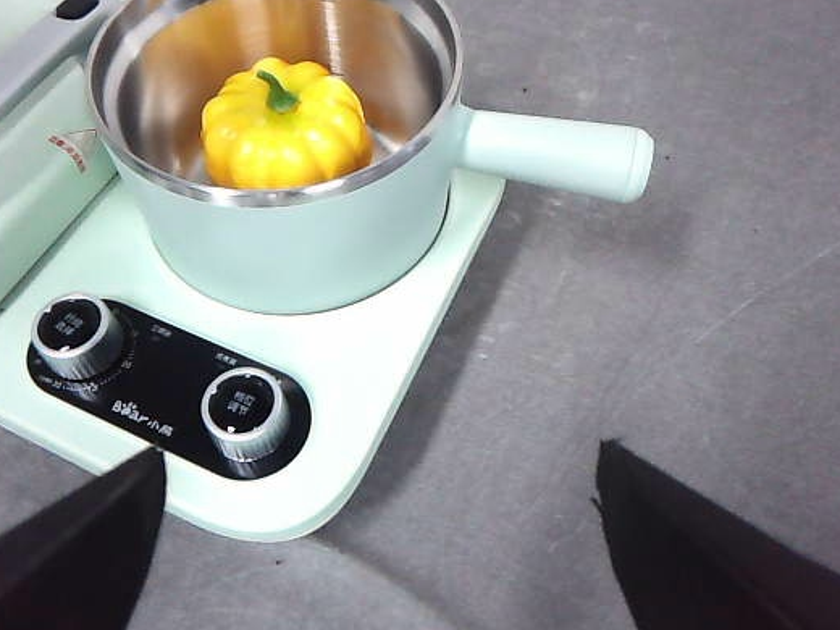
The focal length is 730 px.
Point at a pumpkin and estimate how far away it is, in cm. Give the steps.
Location: (283, 123)
Endpoints: (200, 126), (366, 118)
Apparent span = √((366 − 200)² + (126 − 118)²) = 166 px
Real span ≈ 7.8 cm
Depth = focal length × real span ÷ apparent span = 730 × 7.8 ÷ 166 = 34.3 cm
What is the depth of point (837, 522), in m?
0.330
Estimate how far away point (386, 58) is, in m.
0.345
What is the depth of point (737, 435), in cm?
35.4
